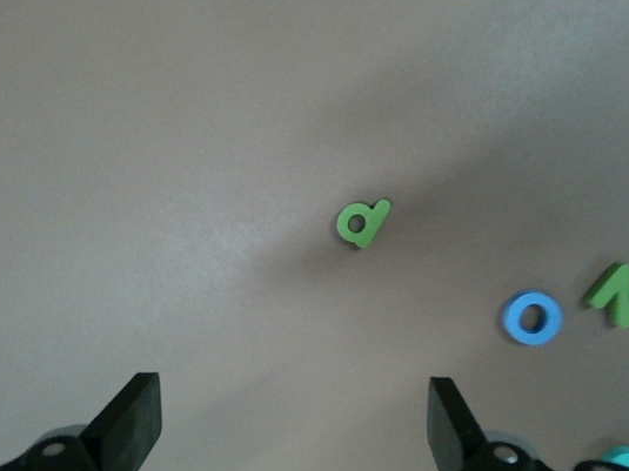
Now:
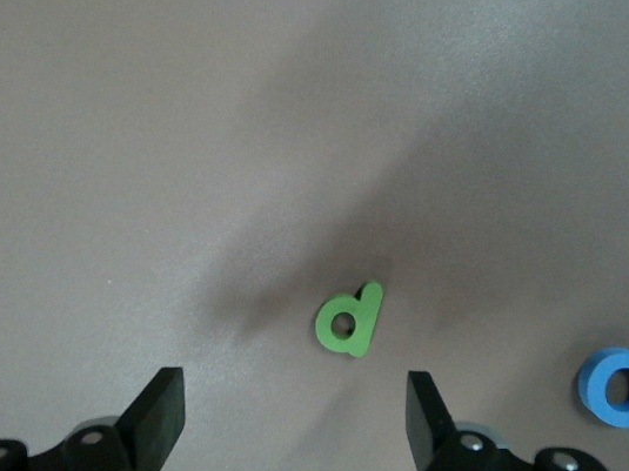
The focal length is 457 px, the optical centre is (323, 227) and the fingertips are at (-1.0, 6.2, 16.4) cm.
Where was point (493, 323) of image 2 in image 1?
[458, 251]
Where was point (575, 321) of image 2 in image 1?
[514, 266]
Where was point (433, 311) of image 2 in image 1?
[420, 230]
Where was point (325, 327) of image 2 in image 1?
[344, 221]
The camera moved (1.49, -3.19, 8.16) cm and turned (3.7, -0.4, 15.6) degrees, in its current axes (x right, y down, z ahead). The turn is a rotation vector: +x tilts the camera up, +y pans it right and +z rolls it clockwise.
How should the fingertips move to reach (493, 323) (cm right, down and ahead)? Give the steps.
Same point in image 1: (458, 251)
Lens distortion: small
Corrected for the turn = (458, 251) rotated by (-3.7, 0.4, -15.6) degrees = (467, 243)
Parallax in y = 243 - 323 = -80 px
Pixels from centre = 243 - 227 = 16 px
Depth = (focal length * move down - pixels from centre * move ahead) / parallax = (457 * (-3.19) - 16 * 8.16) / (-80) = (-1457.83 - 130.56) / (-80) = -1588.39 / (-80) = 19.9 cm
Right of the camera = (x - centre x) * depth / focal length = (493 - 323) * 19.9 / 457 = 7.4 cm
Down from the camera = (y - centre y) * depth / focal length = (323 - 227) * 19.9 / 457 = 4.2 cm
Offset = (right, down, depth) - fingertips = (7.4, 4.2, 19.9) - (-1.0, 6.2, 16.4) = (8.4, -2.0, 3.5) cm
Between the fingers? no
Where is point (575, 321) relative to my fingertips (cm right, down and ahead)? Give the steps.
Same point in image 1: (514, 266)
Lens distortion: small
Corrected for the turn = (514, 266) rotated by (-3.7, 0.4, -15.6) degrees = (526, 242)
Parallax in y = 242 - 321 = -79 px
Pixels from centre = 242 - 227 = 15 px
Depth = (focal length * move down - pixels from centre * move ahead) / parallax = (457 * (-3.19) - 15 * 8.16) / (-79) = (-1457.83 - 122.4) / (-79) = -1580.23 / (-79) = 20.0 cm
Right of the camera = (x - centre x) * depth / focal length = (575 - 323) * 20.0 / 457 = 11.0 cm
Down from the camera = (y - centre y) * depth / focal length = (321 - 227) * 20.0 / 457 = 4.1 cm
Offset = (right, down, depth) - fingertips = (11.0, 4.1, 20.0) - (-1.0, 6.2, 16.4) = (12.0, -2.1, 3.6) cm
Between the fingers? no
